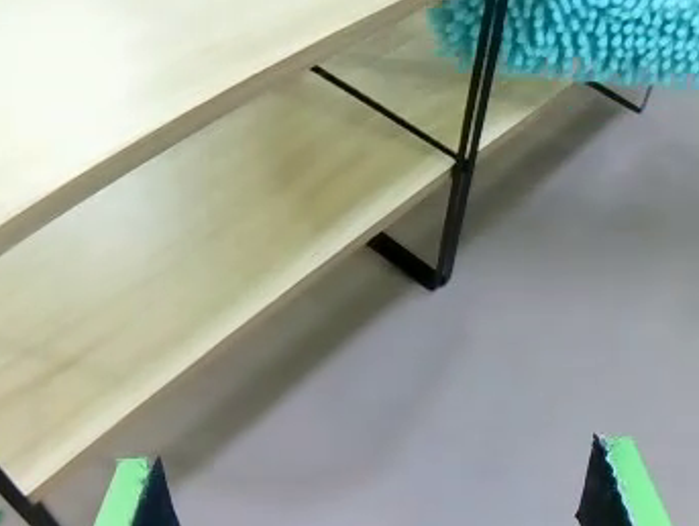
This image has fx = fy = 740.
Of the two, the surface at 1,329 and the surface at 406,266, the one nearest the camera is the surface at 1,329.
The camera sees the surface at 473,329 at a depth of 26.2 inches.
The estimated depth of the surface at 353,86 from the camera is 24.8 inches.
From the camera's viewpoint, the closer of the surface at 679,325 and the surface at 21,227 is the surface at 21,227.
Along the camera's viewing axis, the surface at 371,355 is 25.3 inches out.
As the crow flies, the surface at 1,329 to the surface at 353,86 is 13.9 inches.
